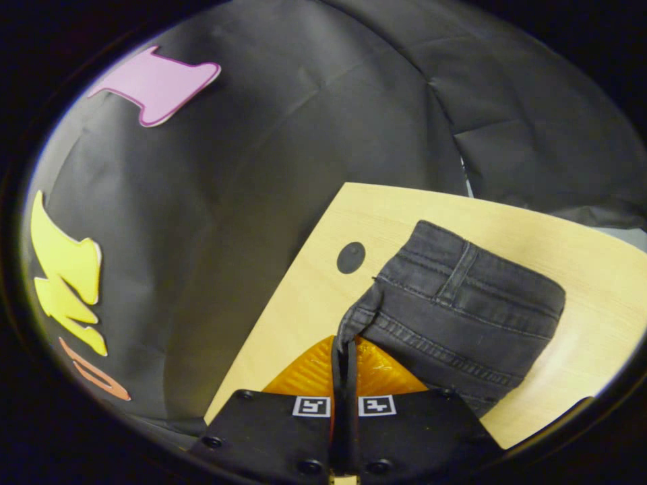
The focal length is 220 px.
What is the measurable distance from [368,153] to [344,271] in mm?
309

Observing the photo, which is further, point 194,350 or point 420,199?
point 194,350

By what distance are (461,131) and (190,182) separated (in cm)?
73.2

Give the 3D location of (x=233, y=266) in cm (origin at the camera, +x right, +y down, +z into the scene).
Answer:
(-17.3, 5.1, 38.9)

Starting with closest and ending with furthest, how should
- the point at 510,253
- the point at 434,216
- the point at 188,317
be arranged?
the point at 510,253 < the point at 434,216 < the point at 188,317

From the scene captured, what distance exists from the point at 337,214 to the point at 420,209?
0.187 metres

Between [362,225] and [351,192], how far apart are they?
114 mm

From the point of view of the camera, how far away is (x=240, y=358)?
44.5cm

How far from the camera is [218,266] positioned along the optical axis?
1.210ft

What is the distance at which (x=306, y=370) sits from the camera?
3.58 inches

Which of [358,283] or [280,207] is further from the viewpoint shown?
[280,207]

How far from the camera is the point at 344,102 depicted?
1.214ft

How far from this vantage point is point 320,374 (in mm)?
88

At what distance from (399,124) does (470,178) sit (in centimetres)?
43.3

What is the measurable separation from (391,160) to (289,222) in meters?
0.288

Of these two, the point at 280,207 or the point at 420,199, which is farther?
the point at 280,207

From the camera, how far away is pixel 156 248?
0.287 meters

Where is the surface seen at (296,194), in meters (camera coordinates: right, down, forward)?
(-0.056, -0.109, 0.422)

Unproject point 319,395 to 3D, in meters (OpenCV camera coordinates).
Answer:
(-0.004, 0.072, 0.069)

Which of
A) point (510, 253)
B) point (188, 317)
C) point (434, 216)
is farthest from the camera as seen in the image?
point (188, 317)

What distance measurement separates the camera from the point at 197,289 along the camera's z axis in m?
0.355

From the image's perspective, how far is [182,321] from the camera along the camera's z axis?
35.0 centimetres

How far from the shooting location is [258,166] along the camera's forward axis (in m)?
0.356
